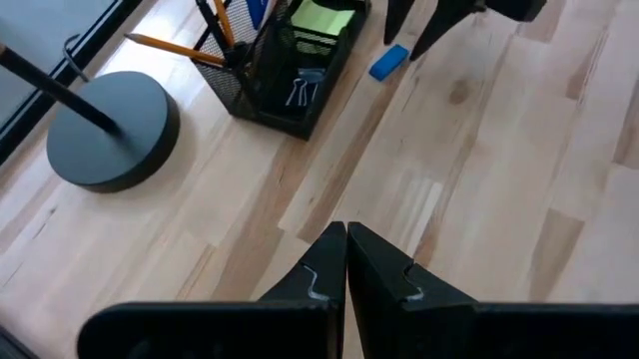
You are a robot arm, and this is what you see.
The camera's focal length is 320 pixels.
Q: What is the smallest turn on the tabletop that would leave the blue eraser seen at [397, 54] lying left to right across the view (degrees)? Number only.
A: 47
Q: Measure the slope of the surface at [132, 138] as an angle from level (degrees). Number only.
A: 1
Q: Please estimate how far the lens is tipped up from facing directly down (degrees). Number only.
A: 23
